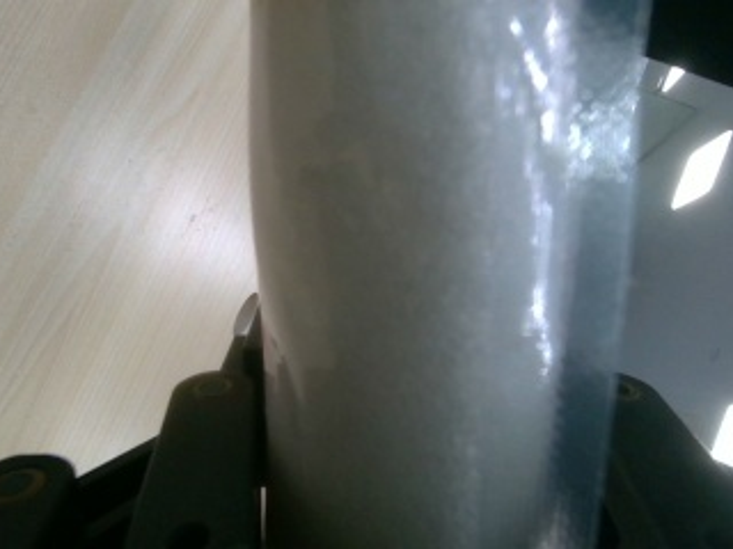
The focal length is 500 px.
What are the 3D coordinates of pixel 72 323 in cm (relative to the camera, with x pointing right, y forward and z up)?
(-15.1, 24.7, -2.5)

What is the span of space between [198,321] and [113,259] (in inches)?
5.89

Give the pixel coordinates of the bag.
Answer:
[436,275]

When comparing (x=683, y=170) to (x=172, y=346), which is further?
(x=683, y=170)

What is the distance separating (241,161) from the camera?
0.355 meters

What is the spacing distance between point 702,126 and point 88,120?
8.563 ft

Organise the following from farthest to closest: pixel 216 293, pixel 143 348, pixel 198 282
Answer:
pixel 216 293
pixel 198 282
pixel 143 348

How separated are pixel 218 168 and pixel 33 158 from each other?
14.8 cm

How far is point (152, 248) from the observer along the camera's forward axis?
29.0 centimetres

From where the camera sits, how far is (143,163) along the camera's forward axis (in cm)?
24.9

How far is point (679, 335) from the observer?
6.852ft

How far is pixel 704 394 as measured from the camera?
6.541ft

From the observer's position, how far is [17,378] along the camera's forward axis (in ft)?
0.738

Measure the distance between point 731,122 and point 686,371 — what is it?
104.6 cm

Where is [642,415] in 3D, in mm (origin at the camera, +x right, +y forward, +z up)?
(39, 73, -20)

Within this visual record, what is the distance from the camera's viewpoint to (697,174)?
217.6 centimetres

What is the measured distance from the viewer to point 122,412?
1.116ft

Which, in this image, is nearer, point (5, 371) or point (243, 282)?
point (5, 371)
